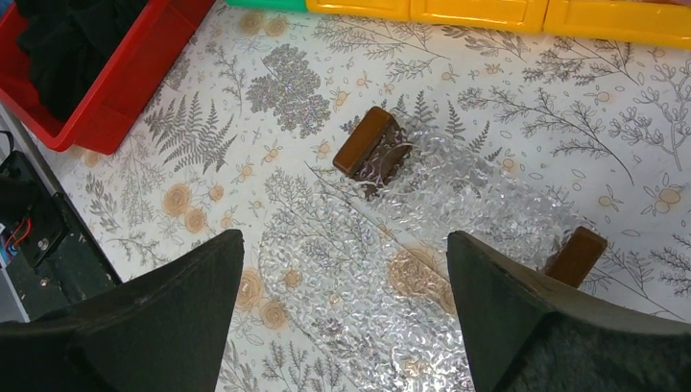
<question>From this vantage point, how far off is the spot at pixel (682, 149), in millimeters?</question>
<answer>314 millimeters.</answer>
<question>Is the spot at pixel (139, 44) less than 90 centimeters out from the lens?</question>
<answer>Yes.</answer>
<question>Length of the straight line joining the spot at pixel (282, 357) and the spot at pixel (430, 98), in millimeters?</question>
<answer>285 millimeters.</answer>
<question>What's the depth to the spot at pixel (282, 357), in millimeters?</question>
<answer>392 millimeters.</answer>
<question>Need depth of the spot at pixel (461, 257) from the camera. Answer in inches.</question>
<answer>5.2 inches.</answer>
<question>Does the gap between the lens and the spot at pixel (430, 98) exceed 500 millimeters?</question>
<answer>No.</answer>
